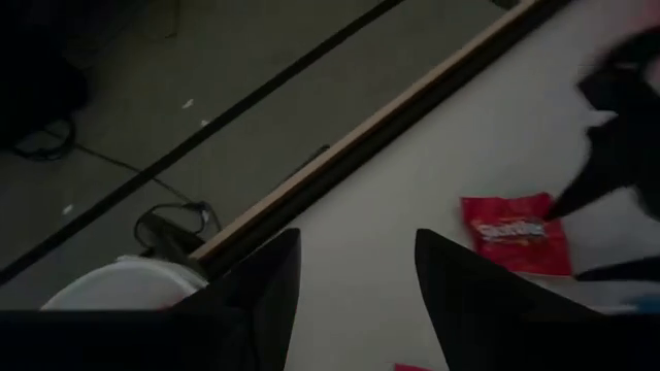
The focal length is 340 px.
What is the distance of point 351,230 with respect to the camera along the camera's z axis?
1.052 ft

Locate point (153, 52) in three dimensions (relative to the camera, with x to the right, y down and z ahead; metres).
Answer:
(-1.050, -0.799, 1.934)

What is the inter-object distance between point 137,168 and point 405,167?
157.7 cm

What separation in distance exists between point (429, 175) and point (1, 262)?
1963mm

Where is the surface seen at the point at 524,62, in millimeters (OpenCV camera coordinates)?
(214, -141, 370)

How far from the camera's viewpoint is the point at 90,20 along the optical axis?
216.3cm

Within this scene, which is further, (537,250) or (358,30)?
(358,30)

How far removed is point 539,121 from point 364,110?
116.8 centimetres

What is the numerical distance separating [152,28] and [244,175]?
132.8 cm

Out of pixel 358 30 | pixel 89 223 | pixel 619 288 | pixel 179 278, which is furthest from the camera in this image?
pixel 358 30

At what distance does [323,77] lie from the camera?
1.595 meters

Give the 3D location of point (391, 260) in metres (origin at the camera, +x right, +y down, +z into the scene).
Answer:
(0.053, 0.065, 0.301)

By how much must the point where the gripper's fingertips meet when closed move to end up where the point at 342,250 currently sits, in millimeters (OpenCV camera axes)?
(-1, 39, 204)

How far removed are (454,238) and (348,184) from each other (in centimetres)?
11.4

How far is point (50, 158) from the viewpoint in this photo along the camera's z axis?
169.2 centimetres

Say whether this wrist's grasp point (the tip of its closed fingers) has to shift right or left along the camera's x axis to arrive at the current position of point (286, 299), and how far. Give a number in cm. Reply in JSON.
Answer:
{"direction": "left", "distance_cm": 2.2}

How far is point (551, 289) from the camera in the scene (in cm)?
26.8

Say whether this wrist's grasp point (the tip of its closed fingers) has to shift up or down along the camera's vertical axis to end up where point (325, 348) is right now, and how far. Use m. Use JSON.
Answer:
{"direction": "down", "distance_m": 0.115}

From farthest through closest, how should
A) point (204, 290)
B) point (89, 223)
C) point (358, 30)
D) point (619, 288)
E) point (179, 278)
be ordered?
point (358, 30)
point (89, 223)
point (619, 288)
point (179, 278)
point (204, 290)

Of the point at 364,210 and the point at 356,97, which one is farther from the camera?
the point at 356,97

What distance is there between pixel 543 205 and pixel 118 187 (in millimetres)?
1719

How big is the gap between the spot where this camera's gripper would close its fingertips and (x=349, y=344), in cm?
20.1

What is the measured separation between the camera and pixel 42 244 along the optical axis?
1.473 m

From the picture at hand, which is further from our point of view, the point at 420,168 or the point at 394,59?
the point at 394,59

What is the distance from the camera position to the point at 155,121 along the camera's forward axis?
1.682m

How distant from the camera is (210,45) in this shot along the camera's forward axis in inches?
73.44

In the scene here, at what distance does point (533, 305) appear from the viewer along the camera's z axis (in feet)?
0.198
